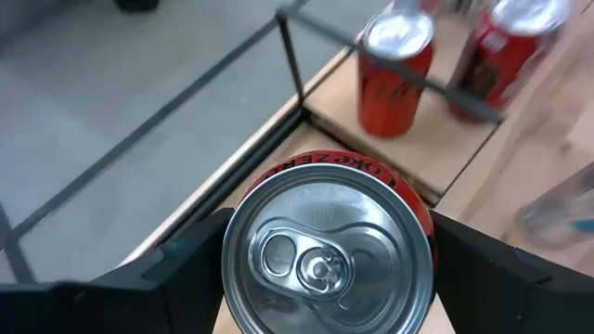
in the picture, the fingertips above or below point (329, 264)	above
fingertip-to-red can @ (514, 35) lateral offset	15.6 cm right
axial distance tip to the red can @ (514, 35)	15.7 cm
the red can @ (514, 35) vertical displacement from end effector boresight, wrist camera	7.5 cm up
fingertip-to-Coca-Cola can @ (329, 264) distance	3.5 cm
